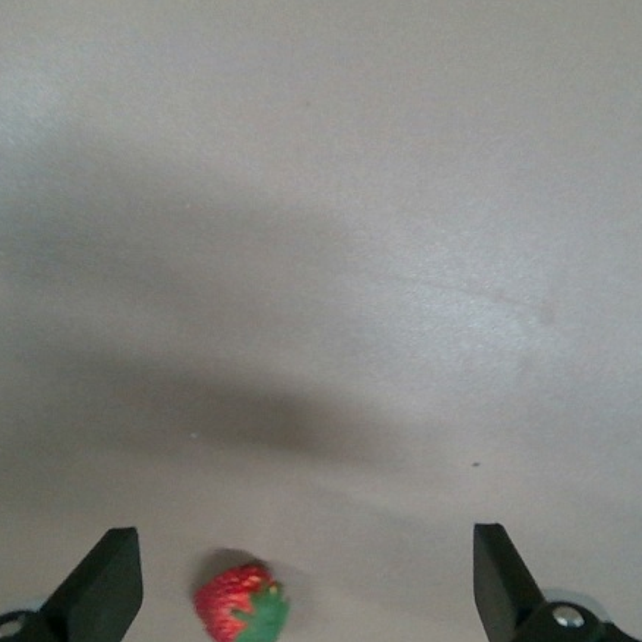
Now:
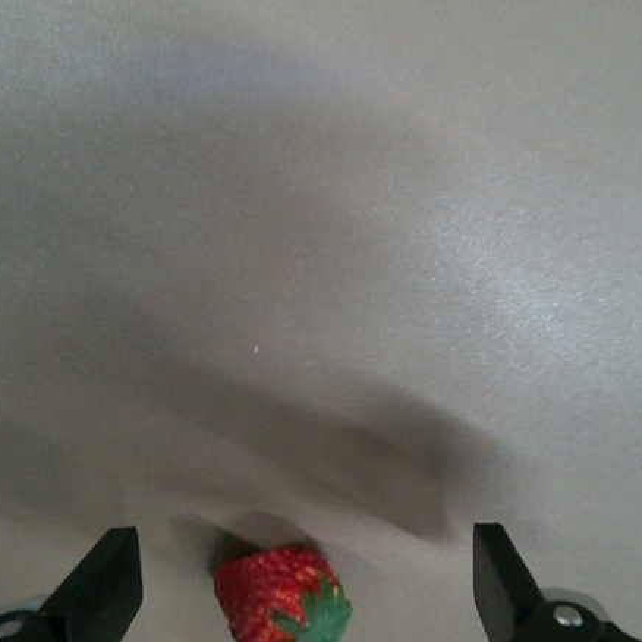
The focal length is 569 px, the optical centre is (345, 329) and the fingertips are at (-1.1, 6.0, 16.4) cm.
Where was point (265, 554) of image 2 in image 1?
[223, 574]
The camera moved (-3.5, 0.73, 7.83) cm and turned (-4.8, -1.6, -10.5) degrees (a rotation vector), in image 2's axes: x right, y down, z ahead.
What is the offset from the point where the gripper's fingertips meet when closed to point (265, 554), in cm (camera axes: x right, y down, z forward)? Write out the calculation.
Match in image 1: (223, 574)
Lens distortion: small
Corrected for the turn = (223, 574) rotated by (4.8, 1.6, 10.5) degrees = (206, 495)
Shift in x = 206 - 265 = -59 px
Pixels from centre = 206 - 345 = -139 px
Depth = (focal length · move right - pixels from centre · move ahead) / shift = (569 · (-3.5) - (-139) · 7.83) / (-59) = (-1991.5 - (-1088.37)) / (-59) = -903.13 / (-59) = 15.3 cm
Right of the camera = (x - centre x) · depth / focal length = (265 - 345) · 15.3 / 569 = -2.2 cm
Down from the camera = (y - centre y) · depth / focal length = (554 - 329) · 15.3 / 569 = 6.1 cm
From the fingertips = (right, down, depth) - fingertips = (-2.2, 6.1, 15.3) - (-1.1, 6.0, 16.4) = (-1.1, 0.1, -1.1) cm
Would the fingertips close on that exact spot? yes
